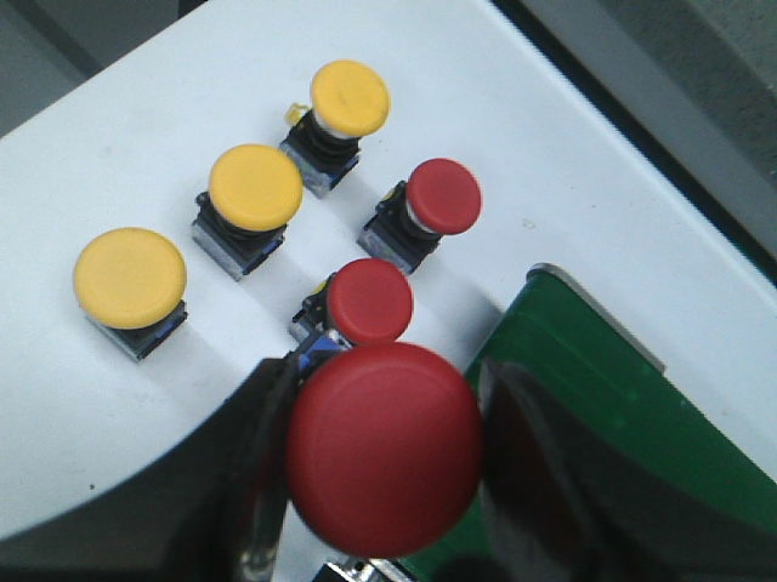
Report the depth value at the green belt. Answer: 28.2 cm
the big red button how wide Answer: 3.5 cm
